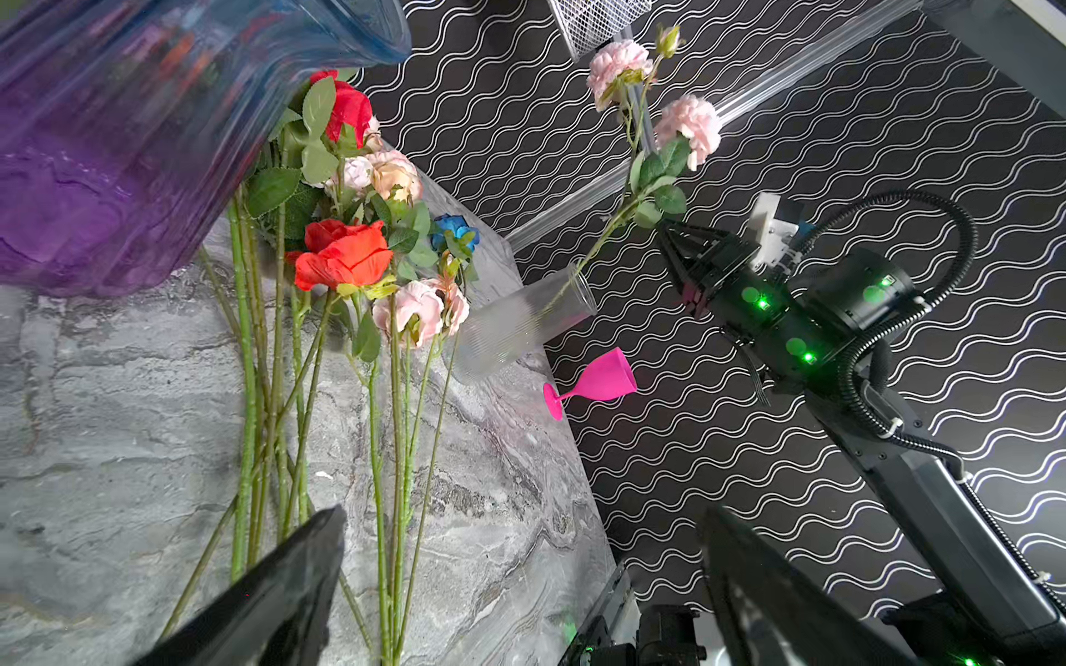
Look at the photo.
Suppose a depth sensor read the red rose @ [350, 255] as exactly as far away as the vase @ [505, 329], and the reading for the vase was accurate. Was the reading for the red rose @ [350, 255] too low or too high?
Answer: too high
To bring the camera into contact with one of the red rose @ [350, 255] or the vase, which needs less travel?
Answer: the red rose
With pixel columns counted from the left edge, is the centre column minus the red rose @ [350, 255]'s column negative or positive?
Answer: positive
